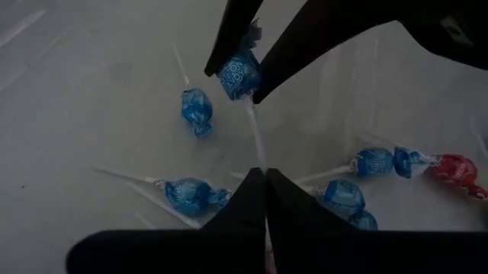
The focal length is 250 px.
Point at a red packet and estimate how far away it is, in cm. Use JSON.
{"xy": [454, 170], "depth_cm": 15.8}
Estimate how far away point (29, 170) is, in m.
0.14
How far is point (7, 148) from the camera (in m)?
0.15
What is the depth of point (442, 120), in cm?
19.9
